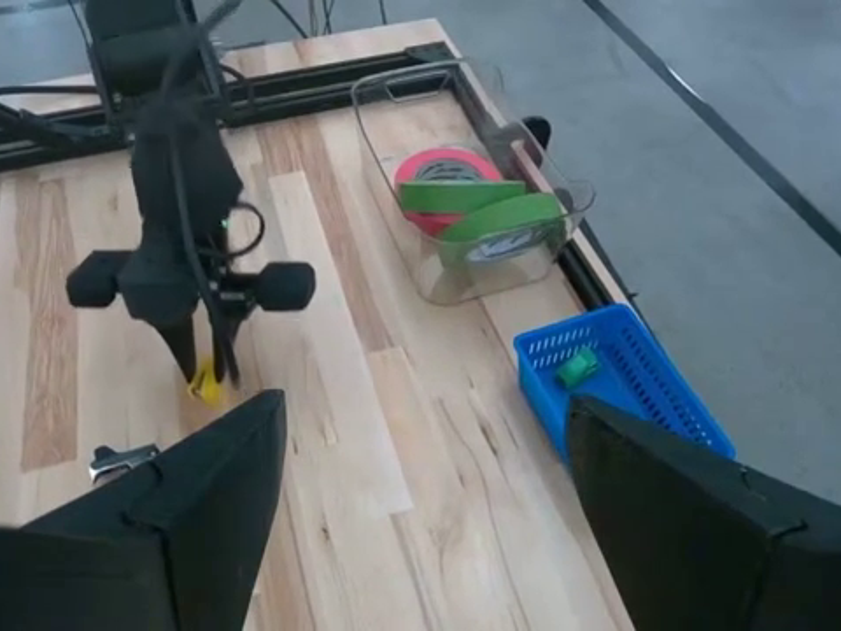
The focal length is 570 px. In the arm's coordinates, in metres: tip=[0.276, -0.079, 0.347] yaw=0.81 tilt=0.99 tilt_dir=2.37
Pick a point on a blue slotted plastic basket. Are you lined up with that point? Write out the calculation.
Blue slotted plastic basket: at (636, 382)
Going straight down, the gripper lands: below the picture
Gap right in the picture ≈ 0.223 m
Gap up in the picture ≈ 0.201 m
Picture right, in the arm's axes = (cos(yaw), sin(yaw)) = (cos(0.81), sin(0.81)) = (0.689, 0.724)
Picture up, in the arm's axes = (-sin(yaw), cos(yaw)) = (-0.724, 0.689)
Move = gap right × picture right + gap up × picture up = 0.223 × (0.689, 0.724) + 0.201 × (-0.724, 0.689) = (0.008, 0.300) m
Target = tip + move = (0.276, -0.079) + (0.008, 0.300) = (0.284, 0.221) m
Length of the move = √(0.008² + 0.300²) = 0.300 m
Lined up (within 0.02 m)? 0.300 ≥ 0.02, so no
